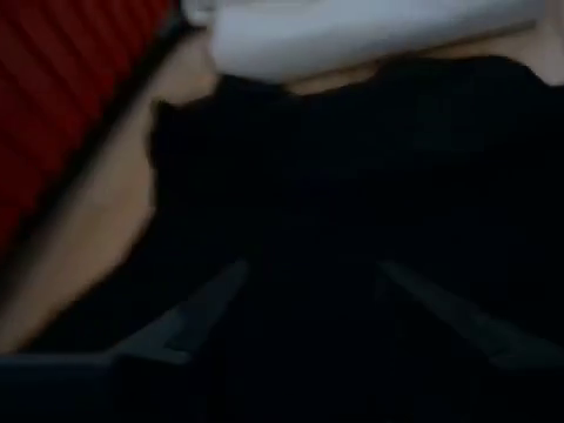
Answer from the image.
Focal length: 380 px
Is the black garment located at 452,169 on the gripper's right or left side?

right

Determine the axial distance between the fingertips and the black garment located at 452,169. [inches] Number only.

5.0

